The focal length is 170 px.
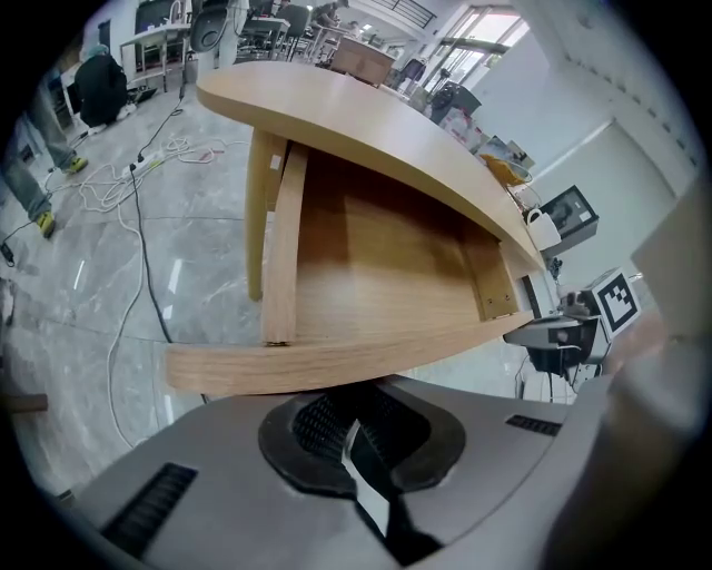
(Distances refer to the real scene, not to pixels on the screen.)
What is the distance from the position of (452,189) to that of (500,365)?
1298 mm

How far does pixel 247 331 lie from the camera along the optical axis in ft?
1.32

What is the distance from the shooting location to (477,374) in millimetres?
731

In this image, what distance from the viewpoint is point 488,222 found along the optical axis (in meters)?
0.16

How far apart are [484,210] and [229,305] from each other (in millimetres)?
589

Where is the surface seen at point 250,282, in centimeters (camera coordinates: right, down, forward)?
(-26.4, -0.3, 37.3)

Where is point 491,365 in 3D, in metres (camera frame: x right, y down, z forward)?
(0.828, 0.510, 0.810)

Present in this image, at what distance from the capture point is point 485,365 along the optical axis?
0.79 m

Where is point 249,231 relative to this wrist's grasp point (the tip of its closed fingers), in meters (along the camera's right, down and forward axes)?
(-0.194, -0.145, 0.143)

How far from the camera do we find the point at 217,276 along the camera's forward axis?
0.42 m

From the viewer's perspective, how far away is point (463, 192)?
0.460 feet

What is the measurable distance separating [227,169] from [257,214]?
2.274ft

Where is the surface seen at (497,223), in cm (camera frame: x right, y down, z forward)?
(17.8, -7.7, 16.9)

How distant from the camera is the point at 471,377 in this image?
2.301 feet

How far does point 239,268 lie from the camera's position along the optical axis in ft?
1.51

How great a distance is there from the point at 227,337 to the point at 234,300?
0.11 m

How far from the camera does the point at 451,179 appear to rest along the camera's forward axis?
0.14 meters

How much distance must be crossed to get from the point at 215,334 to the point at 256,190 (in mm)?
405

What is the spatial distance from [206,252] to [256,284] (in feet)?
0.85

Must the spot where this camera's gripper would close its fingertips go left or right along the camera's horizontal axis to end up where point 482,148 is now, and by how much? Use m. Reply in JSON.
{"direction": "right", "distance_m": 1.784}

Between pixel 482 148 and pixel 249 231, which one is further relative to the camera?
pixel 482 148
